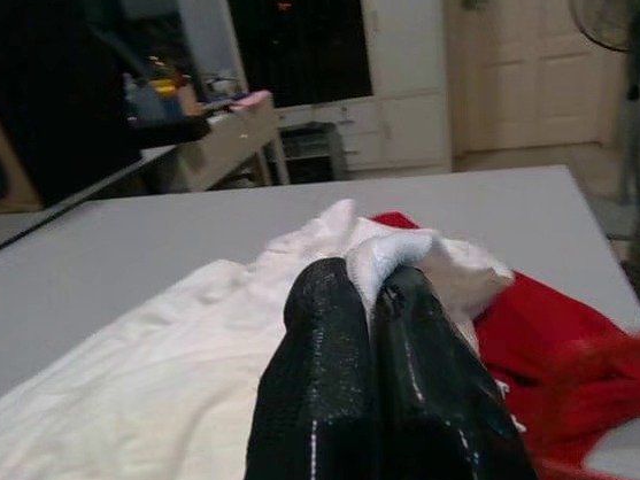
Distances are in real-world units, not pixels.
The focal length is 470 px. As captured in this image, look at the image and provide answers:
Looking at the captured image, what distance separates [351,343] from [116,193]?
907mm

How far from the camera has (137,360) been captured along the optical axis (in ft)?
1.08

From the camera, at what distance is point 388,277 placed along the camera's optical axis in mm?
85

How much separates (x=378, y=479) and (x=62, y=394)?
0.33 metres

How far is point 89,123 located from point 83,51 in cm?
13.0

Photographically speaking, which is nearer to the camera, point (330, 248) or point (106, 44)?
point (330, 248)

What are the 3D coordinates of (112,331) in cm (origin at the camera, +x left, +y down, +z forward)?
(17.0, 7.5, 38.2)

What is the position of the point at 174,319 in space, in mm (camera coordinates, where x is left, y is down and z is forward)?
(117, 65, 376)

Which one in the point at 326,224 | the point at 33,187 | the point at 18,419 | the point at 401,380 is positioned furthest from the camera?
the point at 33,187

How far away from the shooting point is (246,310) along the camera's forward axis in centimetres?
32.1

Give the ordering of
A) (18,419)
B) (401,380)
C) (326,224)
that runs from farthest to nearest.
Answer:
1. (326,224)
2. (18,419)
3. (401,380)

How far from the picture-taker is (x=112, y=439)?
235 mm

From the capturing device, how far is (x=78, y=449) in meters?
0.24

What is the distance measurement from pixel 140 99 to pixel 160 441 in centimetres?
100.9

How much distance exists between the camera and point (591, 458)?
21.1 centimetres

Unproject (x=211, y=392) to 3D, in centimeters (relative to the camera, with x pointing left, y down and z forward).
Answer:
(5.7, 8.1, 24.7)

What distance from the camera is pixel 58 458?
23.8 cm

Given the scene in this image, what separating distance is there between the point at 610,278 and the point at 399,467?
1.124 feet

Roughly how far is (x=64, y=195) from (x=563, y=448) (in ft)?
2.72

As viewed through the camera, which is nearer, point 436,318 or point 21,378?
point 436,318

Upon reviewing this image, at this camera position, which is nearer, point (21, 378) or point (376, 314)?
point (376, 314)

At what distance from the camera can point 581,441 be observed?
0.720 feet

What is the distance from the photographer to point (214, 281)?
413 mm
